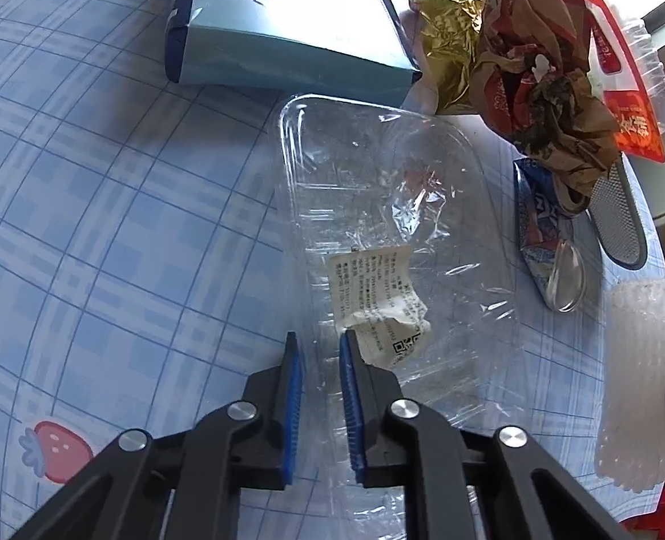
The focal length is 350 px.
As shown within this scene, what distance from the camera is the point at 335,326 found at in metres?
0.126

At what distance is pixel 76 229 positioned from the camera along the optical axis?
104 millimetres

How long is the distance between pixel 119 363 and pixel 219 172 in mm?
84

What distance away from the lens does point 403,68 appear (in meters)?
0.152

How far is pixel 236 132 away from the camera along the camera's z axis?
142 mm

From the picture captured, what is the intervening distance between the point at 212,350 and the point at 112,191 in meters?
0.072

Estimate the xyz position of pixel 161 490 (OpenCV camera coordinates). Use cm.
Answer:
(-3.5, 4.7, 5.7)

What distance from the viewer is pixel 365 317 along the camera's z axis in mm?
131

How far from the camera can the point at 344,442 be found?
12.9 cm

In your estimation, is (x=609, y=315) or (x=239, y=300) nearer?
(x=239, y=300)

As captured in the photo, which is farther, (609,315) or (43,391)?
(609,315)

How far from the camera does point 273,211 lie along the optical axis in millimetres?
140

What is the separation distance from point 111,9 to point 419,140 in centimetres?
19.6

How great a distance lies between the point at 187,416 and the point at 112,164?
100 millimetres

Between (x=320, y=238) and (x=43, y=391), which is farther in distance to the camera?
(x=320, y=238)

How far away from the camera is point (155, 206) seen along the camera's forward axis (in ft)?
0.392

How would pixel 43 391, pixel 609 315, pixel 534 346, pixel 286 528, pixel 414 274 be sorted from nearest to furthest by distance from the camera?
pixel 43 391 → pixel 286 528 → pixel 414 274 → pixel 534 346 → pixel 609 315

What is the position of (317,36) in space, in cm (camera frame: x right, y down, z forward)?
(-0.6, -10.3, 13.1)

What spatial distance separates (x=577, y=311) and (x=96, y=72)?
0.349m

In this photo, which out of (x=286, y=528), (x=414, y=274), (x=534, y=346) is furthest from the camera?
(x=534, y=346)

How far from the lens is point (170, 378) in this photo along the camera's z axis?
4.27 inches

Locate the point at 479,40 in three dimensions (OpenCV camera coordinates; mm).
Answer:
(88, -134, 162)
